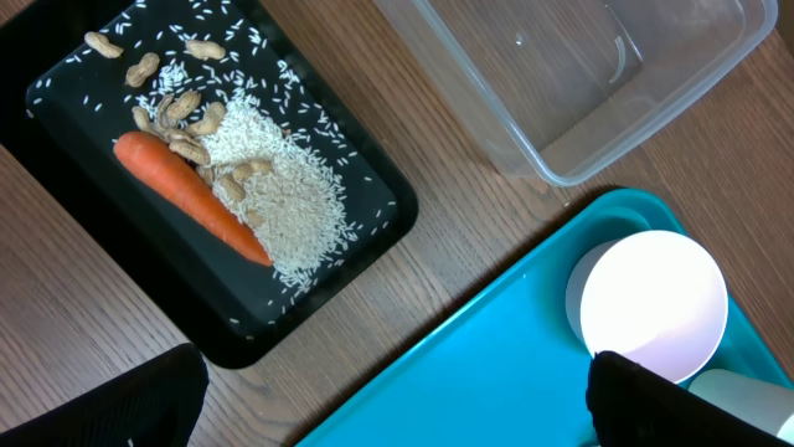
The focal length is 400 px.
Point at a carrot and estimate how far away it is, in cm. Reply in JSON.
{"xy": [153, 163], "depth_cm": 27.9}
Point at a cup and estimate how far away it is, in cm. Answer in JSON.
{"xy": [646, 292], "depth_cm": 33.2}
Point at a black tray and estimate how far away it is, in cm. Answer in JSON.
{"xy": [139, 231], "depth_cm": 30.3}
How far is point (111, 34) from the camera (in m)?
0.294
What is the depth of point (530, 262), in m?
0.330
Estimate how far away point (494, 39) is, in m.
0.326
